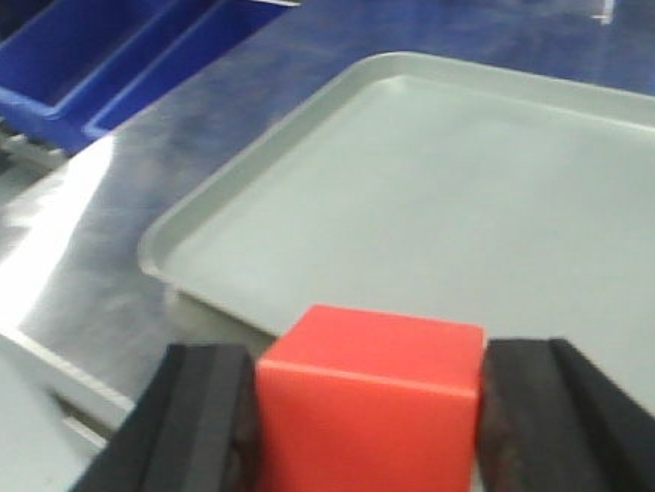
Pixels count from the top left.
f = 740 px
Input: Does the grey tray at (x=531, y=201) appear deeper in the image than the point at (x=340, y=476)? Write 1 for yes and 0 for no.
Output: 1
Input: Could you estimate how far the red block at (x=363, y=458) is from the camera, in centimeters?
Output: I'd say 10.7 cm.
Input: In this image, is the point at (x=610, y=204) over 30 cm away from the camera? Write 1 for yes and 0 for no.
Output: 1
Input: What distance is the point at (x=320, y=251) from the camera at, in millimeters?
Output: I'd estimate 402 mm.
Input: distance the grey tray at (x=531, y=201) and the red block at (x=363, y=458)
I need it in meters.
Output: About 0.300 m.
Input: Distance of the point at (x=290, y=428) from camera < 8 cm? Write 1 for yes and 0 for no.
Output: 0
